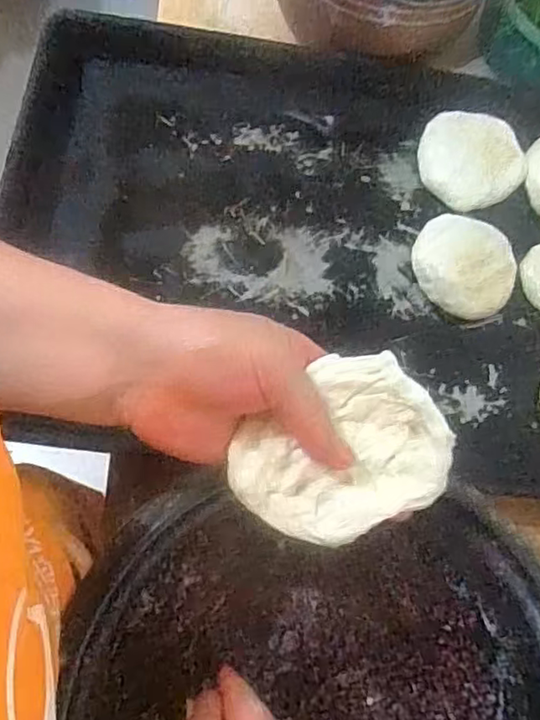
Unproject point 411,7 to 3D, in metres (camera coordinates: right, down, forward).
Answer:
(0.126, -0.314, 0.558)

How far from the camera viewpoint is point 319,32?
1.925ft

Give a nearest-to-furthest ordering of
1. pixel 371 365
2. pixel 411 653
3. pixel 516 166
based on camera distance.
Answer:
pixel 371 365 → pixel 411 653 → pixel 516 166

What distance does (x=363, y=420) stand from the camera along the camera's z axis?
1.021 ft

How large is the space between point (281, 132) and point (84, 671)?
0.487 metres

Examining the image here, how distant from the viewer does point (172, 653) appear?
35.2cm

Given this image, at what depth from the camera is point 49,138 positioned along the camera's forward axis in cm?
55.3

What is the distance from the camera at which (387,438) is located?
308mm

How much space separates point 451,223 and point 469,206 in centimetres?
3.2

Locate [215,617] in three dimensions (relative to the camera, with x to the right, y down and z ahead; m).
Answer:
(-0.032, 0.155, 0.371)

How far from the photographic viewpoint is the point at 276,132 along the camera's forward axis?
601 mm

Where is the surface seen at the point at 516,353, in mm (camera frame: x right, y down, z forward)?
(220, -6, 552)

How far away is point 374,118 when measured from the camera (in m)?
0.623

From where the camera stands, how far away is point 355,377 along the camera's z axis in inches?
12.04

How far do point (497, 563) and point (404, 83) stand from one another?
474 mm

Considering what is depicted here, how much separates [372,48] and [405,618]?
50.6 centimetres

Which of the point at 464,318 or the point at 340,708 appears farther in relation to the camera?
the point at 464,318

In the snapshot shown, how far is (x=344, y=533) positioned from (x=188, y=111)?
0.448m

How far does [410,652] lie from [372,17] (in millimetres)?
532

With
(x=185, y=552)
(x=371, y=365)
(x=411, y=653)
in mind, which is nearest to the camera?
(x=371, y=365)

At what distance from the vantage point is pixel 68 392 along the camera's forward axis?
27.6cm

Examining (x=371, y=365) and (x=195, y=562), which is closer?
(x=371, y=365)

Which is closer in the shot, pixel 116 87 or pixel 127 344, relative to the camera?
pixel 127 344
